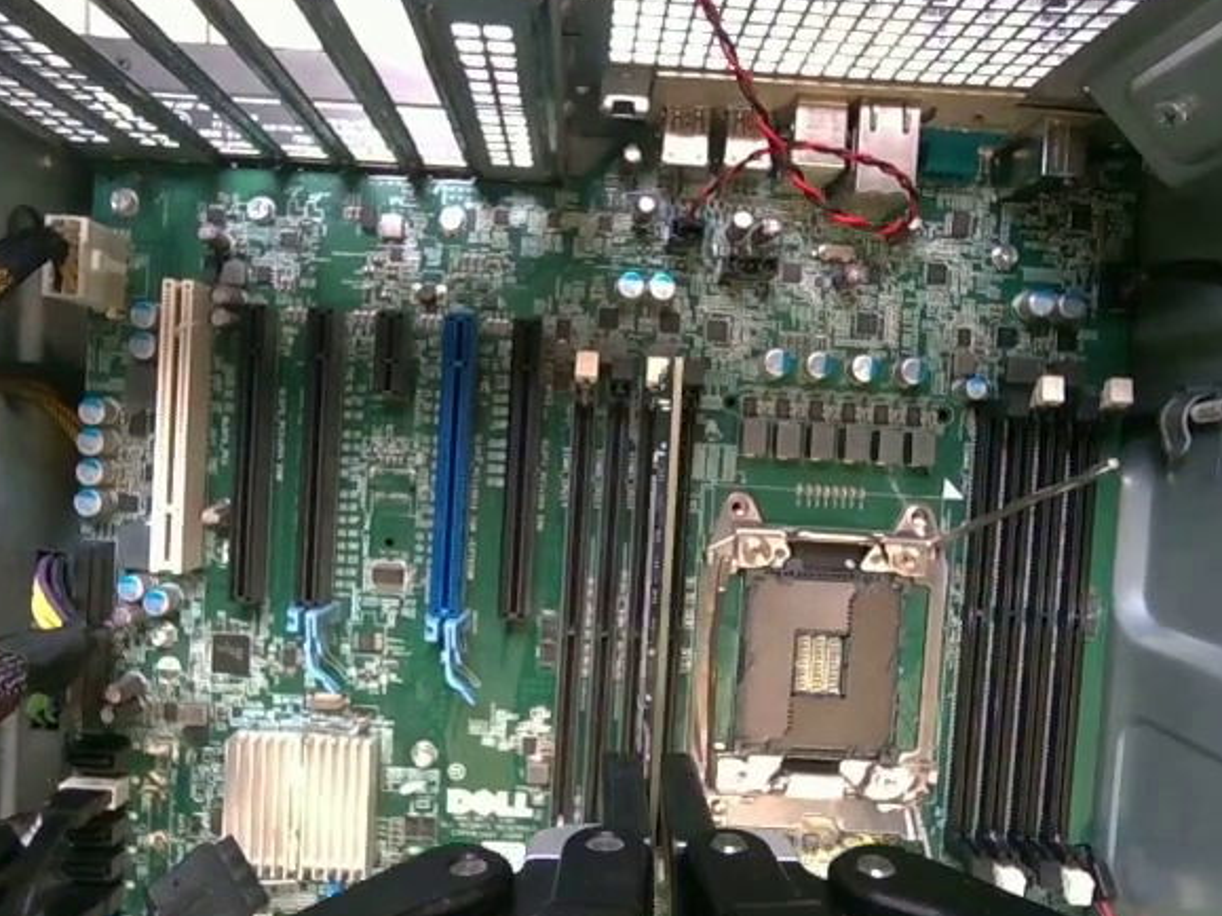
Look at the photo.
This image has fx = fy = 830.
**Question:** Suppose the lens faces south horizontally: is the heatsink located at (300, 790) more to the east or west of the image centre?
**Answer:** east

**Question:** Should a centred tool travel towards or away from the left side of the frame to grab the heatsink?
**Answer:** towards

